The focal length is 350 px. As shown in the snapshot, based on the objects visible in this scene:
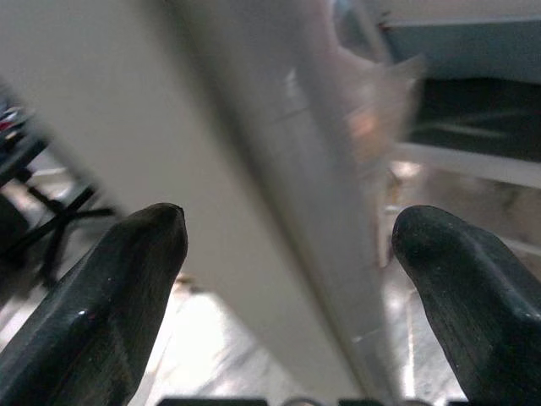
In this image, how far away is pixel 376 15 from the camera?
1.587ft

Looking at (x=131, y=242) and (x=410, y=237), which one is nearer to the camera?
(x=131, y=242)

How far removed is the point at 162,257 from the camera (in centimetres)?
8.4

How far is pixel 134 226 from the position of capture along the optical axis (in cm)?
7.6

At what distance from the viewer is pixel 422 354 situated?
725mm

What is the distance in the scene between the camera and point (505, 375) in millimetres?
60

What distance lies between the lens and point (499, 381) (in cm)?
6.2

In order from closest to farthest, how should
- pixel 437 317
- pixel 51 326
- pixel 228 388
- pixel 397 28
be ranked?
pixel 51 326 → pixel 437 317 → pixel 397 28 → pixel 228 388

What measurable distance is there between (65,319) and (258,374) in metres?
0.83

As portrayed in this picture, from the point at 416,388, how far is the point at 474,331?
759 mm

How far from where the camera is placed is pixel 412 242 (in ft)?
0.30

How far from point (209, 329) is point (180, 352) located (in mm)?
92

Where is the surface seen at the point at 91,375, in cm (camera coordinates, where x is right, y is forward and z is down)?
(-3.0, 5.7, 2.9)

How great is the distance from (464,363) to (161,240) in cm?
7.3

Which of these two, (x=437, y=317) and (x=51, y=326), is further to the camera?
(x=437, y=317)

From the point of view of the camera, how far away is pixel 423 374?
70.1 cm

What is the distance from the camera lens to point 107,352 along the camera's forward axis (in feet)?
0.20

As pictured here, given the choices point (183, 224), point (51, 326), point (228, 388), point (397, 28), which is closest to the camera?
point (51, 326)

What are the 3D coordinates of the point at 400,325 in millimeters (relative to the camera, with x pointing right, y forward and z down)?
(298, 777, 281)

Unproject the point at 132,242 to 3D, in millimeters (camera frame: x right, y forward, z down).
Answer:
(-28, 70, 8)

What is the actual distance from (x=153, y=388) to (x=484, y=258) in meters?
0.97

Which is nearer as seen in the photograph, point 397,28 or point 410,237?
point 410,237

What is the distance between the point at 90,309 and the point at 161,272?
2.7cm
